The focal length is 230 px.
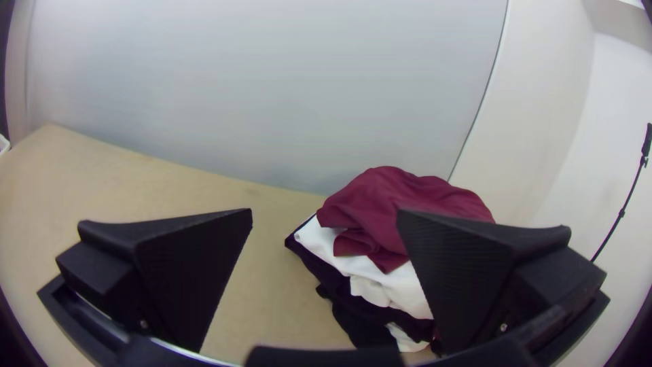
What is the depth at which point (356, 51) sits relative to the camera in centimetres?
50.9

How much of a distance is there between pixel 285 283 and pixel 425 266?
0.309m

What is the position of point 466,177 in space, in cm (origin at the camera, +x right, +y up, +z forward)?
(48.7, -7.4, 70.9)

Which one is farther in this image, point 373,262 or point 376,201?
point 376,201

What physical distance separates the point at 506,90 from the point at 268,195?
79.6 centimetres

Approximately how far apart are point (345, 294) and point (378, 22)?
559 millimetres

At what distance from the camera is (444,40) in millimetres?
515

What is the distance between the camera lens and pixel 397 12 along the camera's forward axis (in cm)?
47.4

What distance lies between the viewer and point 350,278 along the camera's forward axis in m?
0.286

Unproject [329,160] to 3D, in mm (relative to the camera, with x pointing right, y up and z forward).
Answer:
(6, -11, 619)

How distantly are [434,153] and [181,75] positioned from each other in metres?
0.735

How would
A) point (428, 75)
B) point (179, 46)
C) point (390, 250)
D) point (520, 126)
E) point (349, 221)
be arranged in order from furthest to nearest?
point (520, 126) > point (428, 75) > point (179, 46) > point (349, 221) > point (390, 250)

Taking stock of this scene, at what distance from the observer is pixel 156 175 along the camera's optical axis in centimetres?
43.4

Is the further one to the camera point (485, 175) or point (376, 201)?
point (485, 175)

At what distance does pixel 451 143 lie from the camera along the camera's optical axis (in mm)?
656

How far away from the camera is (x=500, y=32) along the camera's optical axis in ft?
1.668

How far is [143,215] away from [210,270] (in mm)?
400

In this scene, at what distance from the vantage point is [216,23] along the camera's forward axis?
430 millimetres

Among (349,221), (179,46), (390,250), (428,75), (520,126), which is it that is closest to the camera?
(390,250)

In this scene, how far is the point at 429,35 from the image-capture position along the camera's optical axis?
506 mm

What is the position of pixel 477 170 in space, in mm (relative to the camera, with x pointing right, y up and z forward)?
(536, -54, 707)

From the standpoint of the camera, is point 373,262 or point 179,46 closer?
point 373,262

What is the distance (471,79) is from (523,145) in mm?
446
